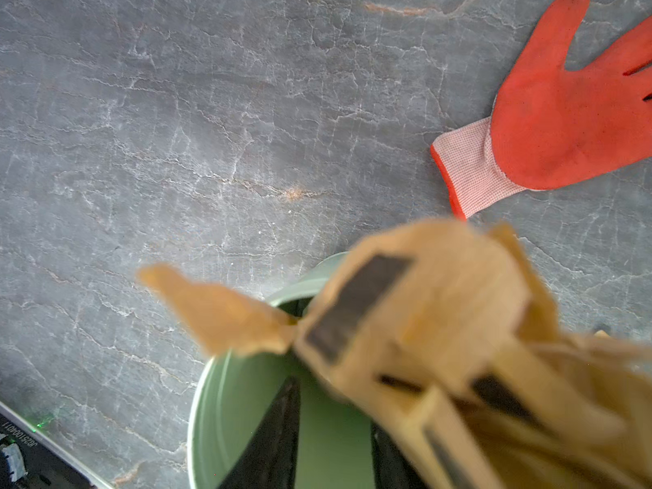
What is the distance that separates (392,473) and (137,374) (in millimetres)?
313

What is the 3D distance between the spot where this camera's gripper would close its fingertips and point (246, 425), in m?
0.059

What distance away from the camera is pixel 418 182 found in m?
0.234

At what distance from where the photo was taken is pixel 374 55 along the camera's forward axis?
236 millimetres

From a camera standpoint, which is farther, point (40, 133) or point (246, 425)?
point (40, 133)

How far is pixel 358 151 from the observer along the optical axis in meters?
0.241

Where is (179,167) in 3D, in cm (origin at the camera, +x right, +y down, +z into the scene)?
(-14.3, -7.1, 27.0)

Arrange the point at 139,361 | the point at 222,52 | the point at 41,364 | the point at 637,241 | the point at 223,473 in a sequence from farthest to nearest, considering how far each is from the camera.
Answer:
the point at 41,364, the point at 139,361, the point at 222,52, the point at 637,241, the point at 223,473

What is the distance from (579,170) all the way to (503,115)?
0.224 ft

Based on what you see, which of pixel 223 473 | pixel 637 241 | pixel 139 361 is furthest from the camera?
pixel 139 361

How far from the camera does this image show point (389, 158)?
0.237 m

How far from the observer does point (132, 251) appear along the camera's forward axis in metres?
0.282

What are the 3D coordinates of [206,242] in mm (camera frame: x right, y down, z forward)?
(-115, -3, 268)

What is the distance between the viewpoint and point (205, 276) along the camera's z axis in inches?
10.62

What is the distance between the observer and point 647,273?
210 mm

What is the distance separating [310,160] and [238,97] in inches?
3.57

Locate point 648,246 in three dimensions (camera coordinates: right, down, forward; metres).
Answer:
(0.253, 0.001, 0.209)

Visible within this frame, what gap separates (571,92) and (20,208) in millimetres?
533

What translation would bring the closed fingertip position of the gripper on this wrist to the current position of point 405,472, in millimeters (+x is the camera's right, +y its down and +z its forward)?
(15, -1, -35)

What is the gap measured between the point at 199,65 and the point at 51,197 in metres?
0.206

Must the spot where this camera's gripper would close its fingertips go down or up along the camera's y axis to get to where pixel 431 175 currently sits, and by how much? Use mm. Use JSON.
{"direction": "up", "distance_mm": 104}

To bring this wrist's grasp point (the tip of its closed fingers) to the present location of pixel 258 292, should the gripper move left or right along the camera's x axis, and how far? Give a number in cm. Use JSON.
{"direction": "left", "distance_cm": 6.6}

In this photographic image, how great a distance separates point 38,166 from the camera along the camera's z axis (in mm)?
297

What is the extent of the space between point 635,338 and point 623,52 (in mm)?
208

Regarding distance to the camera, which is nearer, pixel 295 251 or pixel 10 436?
pixel 295 251

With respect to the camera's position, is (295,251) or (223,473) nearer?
(223,473)

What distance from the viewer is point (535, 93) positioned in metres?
0.208
